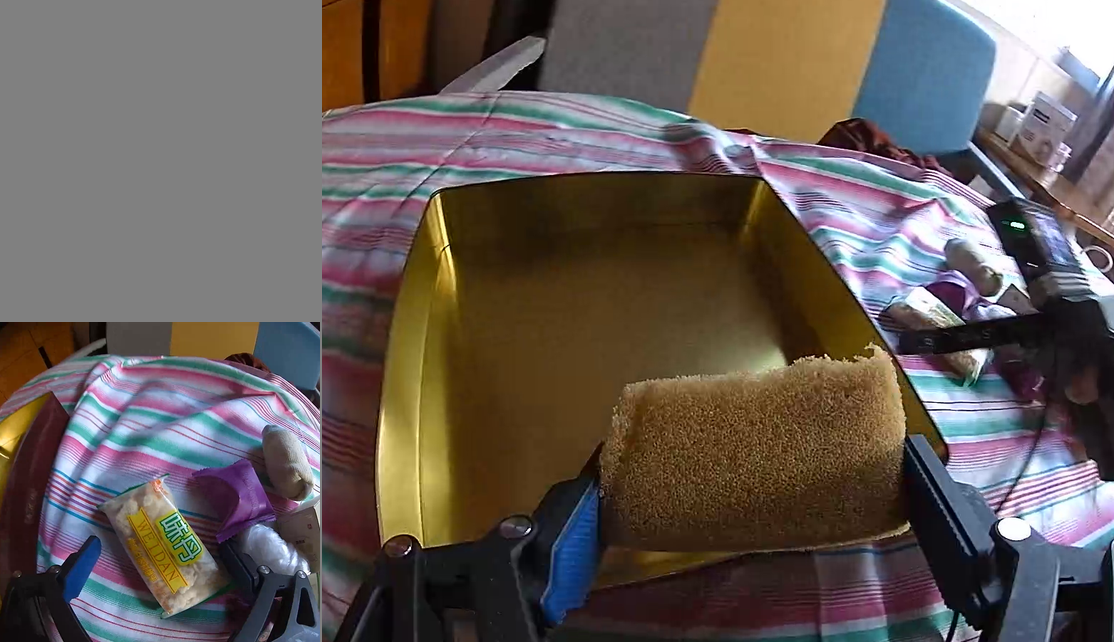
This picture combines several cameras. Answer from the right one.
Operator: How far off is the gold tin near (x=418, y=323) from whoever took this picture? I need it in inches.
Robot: About 8.9 in
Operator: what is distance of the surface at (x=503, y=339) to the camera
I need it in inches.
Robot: About 10.1 in
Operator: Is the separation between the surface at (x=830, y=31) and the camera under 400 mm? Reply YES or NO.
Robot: NO
